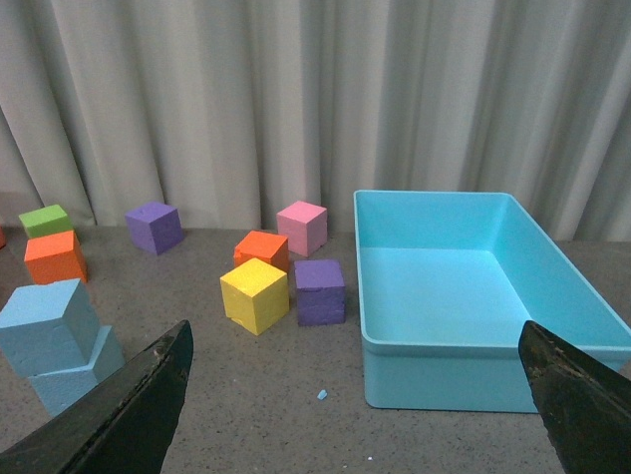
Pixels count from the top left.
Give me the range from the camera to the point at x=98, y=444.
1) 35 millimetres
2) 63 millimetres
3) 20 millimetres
2
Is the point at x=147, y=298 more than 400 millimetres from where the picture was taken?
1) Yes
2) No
1
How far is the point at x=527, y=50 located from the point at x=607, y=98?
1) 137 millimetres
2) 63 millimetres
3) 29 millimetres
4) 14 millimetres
1
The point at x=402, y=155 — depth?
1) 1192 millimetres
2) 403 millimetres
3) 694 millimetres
3
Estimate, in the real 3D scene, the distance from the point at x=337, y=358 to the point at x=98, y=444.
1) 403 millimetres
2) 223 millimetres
1
